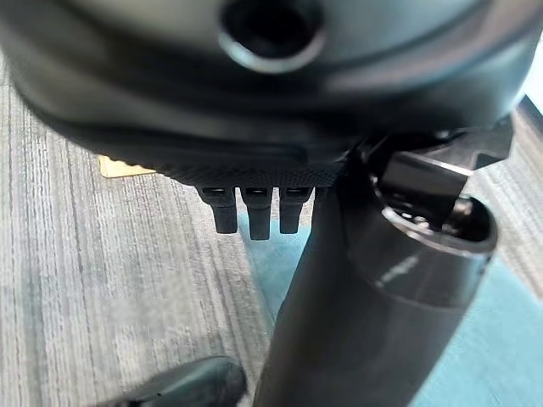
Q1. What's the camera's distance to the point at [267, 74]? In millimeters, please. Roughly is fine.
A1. 50

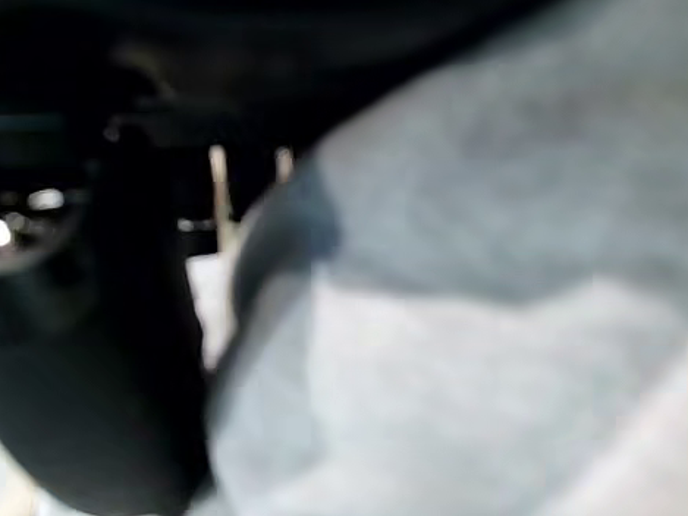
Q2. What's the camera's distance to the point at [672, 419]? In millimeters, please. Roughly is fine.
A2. 52

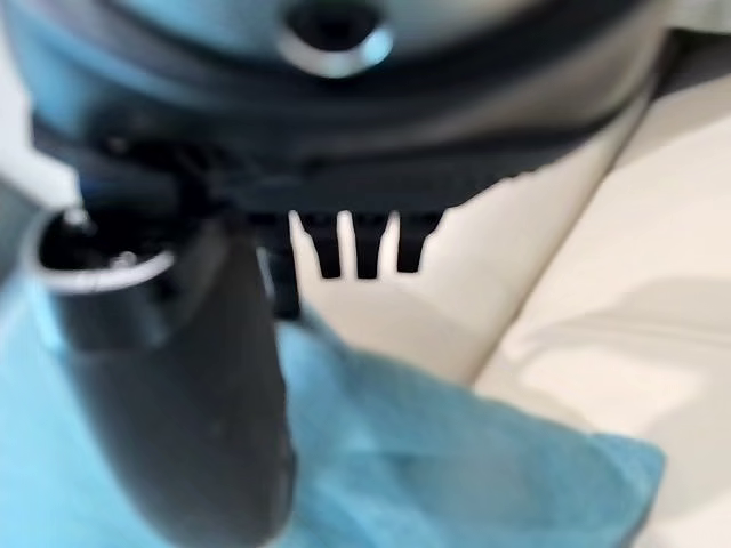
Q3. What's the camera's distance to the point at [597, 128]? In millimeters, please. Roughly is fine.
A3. 64

